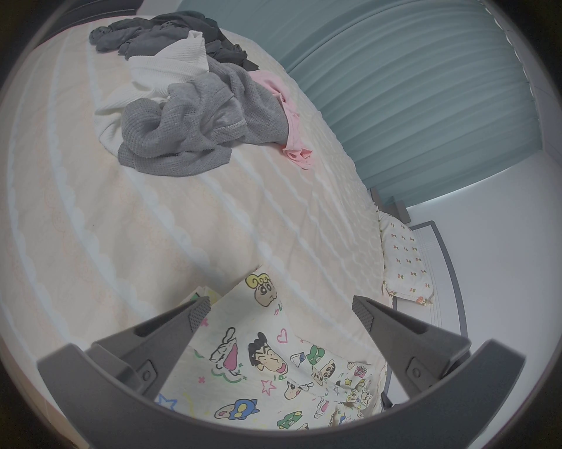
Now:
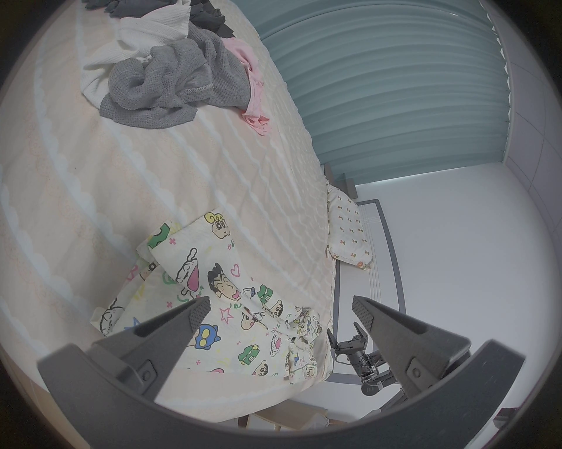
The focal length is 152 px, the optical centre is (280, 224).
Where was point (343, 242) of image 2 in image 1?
[401, 276]
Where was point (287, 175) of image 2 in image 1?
[337, 210]
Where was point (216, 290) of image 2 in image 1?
[257, 363]
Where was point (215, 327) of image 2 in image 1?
[254, 401]
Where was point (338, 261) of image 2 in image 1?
[395, 298]
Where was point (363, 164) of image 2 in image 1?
[411, 184]
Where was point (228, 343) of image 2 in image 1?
[267, 413]
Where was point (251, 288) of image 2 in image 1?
[300, 354]
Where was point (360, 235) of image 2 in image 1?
[418, 265]
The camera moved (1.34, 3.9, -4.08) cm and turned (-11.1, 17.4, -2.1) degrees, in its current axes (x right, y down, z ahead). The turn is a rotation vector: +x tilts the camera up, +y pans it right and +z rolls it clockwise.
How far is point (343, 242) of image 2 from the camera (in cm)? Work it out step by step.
Same point in image 1: (401, 276)
Lens distortion: too large to triangulate
Depth ≈ 91.9 cm
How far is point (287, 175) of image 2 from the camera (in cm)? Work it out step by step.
Same point in image 1: (337, 210)
Lens distortion: small
Without the rotation = (337, 210) rotated by (11.1, -17.4, 2.1) degrees = (290, 182)
Parallax in y = 182 - 175 = 7 px, too small to triangulate
Depth ≈ 51.1 cm
